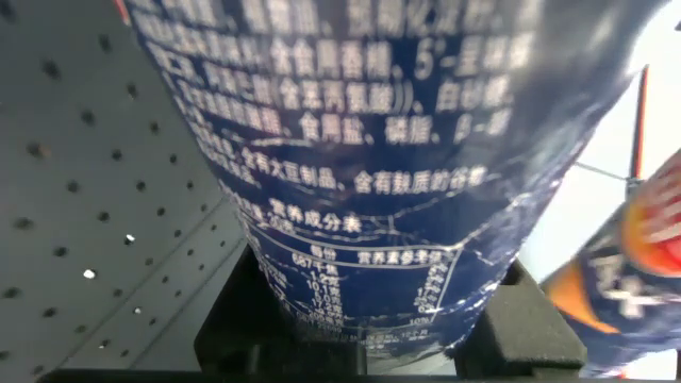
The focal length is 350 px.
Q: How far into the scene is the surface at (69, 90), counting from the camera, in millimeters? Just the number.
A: 153
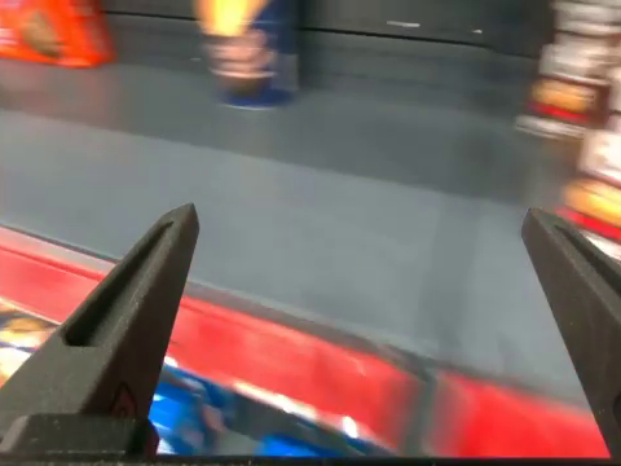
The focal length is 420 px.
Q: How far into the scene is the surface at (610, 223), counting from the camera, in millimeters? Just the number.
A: 252
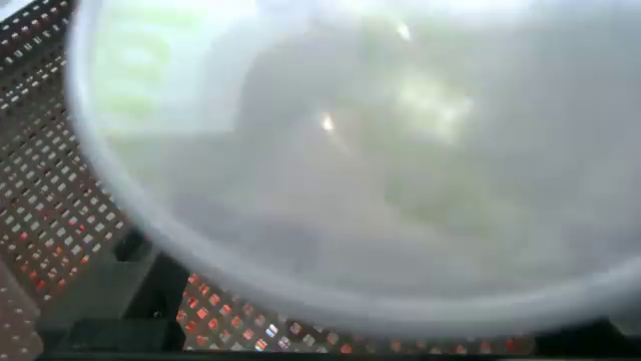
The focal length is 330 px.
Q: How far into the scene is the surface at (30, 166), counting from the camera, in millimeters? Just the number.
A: 284
